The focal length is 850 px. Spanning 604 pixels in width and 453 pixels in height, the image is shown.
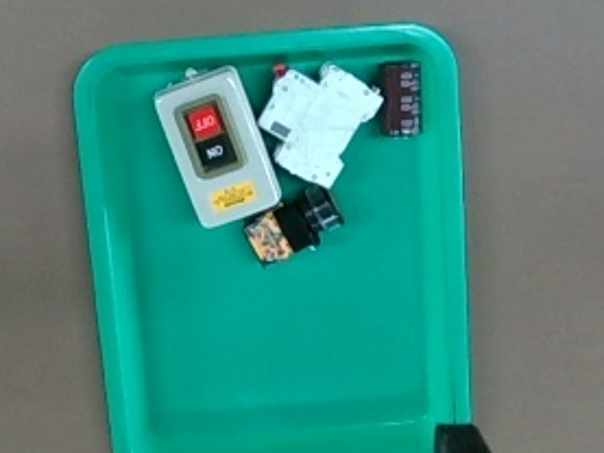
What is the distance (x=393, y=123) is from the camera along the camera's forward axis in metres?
0.59

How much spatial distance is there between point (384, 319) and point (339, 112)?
0.550ft

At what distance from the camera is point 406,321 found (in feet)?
2.14

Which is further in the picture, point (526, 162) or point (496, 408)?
point (496, 408)

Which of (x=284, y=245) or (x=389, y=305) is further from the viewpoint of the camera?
(x=389, y=305)

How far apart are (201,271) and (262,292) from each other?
0.158ft

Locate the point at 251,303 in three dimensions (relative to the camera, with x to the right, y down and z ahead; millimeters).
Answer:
(-38, 56, 641)

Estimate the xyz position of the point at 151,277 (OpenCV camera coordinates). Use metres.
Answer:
(-0.112, 0.037, 0.629)

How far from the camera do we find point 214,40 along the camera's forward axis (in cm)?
57.2

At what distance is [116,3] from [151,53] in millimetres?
46

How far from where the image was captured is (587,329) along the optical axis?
668 millimetres

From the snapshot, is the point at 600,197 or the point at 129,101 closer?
the point at 129,101

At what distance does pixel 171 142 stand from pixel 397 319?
0.726ft

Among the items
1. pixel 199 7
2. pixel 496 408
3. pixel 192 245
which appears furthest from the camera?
pixel 496 408

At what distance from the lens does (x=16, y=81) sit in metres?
0.58

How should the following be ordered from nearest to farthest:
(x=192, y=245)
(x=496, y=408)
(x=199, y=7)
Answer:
(x=199, y=7)
(x=192, y=245)
(x=496, y=408)

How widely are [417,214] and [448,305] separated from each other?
7.1cm

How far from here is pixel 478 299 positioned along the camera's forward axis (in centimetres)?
65.5

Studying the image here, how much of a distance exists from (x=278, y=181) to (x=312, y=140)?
0.141ft

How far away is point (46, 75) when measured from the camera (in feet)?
1.92

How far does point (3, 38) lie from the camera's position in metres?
0.57

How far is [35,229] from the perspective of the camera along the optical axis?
61.6cm

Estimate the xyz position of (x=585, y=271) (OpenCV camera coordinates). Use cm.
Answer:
(21.1, 3.1, 65.5)
